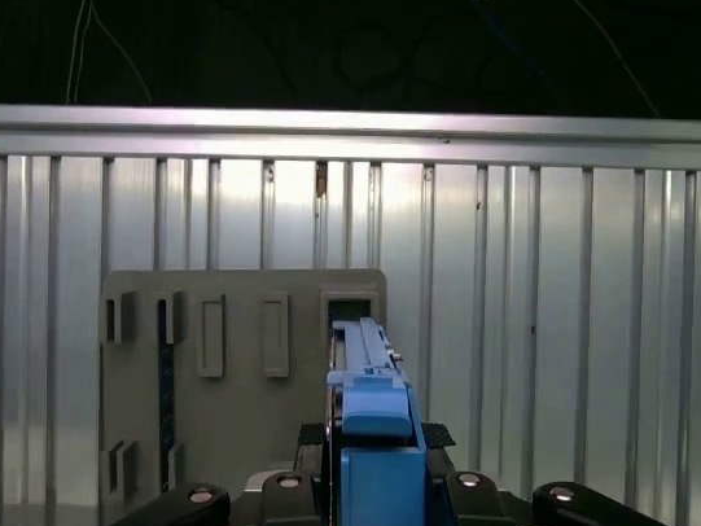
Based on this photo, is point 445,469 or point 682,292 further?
point 682,292

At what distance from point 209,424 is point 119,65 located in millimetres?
1106

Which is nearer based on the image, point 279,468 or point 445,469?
point 445,469

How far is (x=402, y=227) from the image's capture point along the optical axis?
1.268 ft

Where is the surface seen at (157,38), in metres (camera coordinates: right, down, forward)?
(-0.461, -0.537, 1.195)

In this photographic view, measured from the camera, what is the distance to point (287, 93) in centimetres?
120.8

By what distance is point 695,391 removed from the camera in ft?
1.305

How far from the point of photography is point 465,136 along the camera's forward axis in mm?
385

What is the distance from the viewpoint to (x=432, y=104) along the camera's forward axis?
4.002 ft

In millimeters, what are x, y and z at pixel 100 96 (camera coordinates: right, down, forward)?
(-600, -399, 1199)

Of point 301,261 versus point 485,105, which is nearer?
point 301,261

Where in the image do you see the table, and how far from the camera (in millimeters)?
[573,321], 393 millimeters

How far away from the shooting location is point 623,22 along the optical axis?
1.230 m

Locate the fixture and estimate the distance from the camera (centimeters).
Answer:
[241,360], 37.5 centimeters

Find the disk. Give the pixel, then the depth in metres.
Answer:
(373, 413), 0.135 metres

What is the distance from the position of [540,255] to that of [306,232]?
0.177 m

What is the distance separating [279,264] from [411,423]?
25.9 cm

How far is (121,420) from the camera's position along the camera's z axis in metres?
0.375

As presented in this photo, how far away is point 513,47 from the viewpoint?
3.999 ft

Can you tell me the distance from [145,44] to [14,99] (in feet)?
1.132
